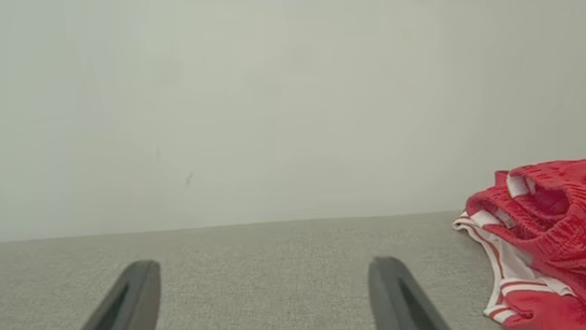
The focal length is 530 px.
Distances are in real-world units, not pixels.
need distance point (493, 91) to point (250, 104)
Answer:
approx. 28cm
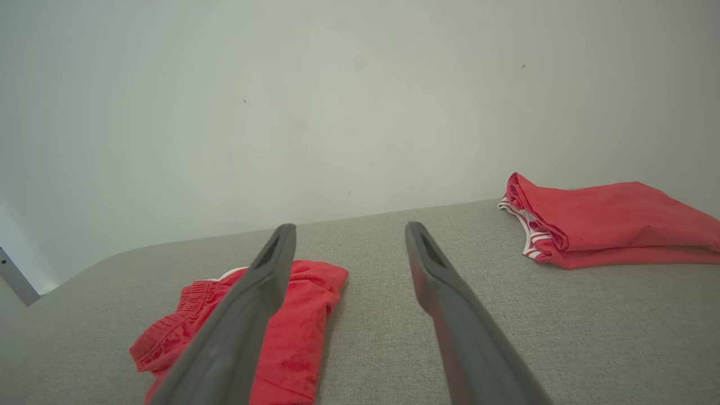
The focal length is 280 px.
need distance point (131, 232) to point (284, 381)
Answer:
approx. 85cm
